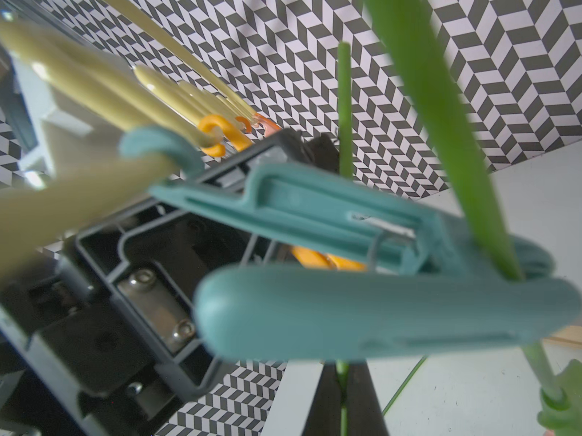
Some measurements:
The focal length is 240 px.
Input: checking depth order, point (219, 75) or point (84, 270) nearer the camera?
Output: point (84, 270)
Input: Depth order question: does point (306, 387) come after point (514, 402) going away from the camera? True or false?
Output: true
Input: What distance is point (266, 28) from the camera at, in meters? Round it. Leave out the unit.
Output: 0.42
Input: How distant is point (306, 387) from point (219, 75), in meters? Round it. Leave out the unit.
Output: 0.65
Input: Q: distance between point (554, 46) and point (486, 395), in meters? Round it. Leave out the unit.
Output: 0.39
